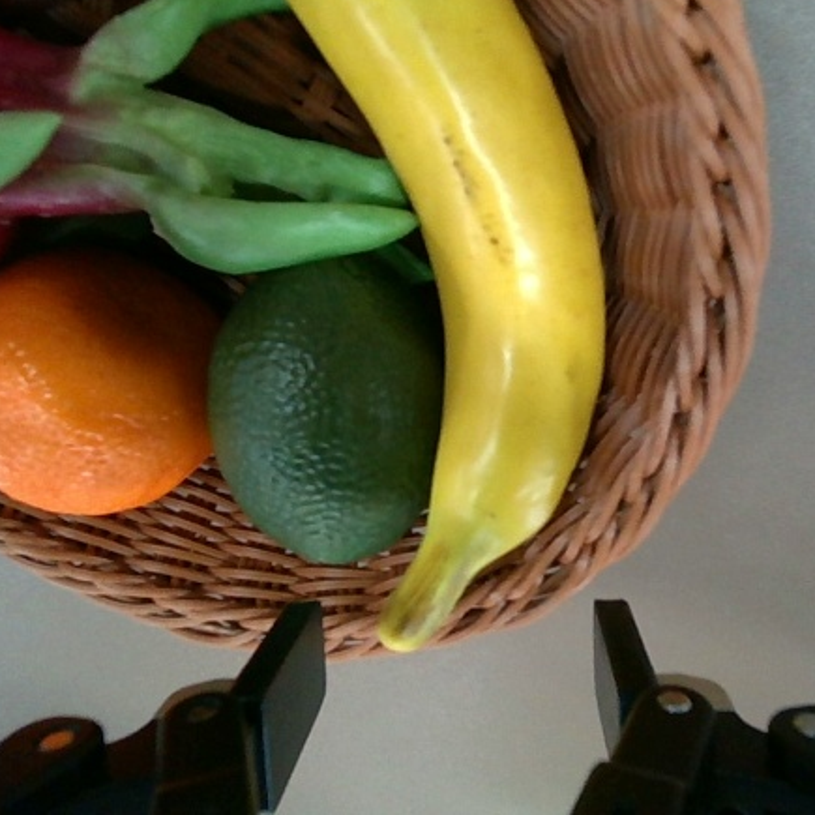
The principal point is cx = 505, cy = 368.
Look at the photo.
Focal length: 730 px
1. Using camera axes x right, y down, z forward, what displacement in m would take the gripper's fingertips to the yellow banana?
(-0.008, -0.131, -0.021)
